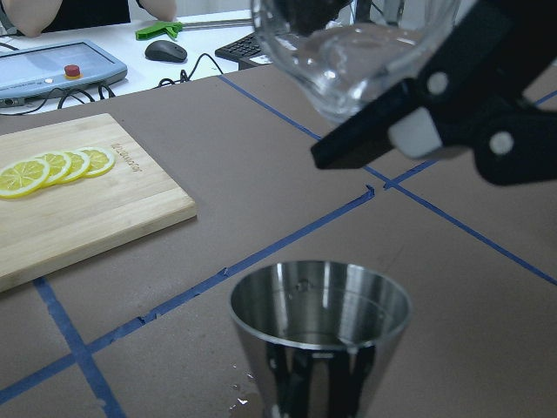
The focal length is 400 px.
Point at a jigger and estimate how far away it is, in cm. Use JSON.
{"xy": [322, 324], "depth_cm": 12.0}
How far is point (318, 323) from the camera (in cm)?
12.0
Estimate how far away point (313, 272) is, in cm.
11.7
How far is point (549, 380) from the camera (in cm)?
32.4
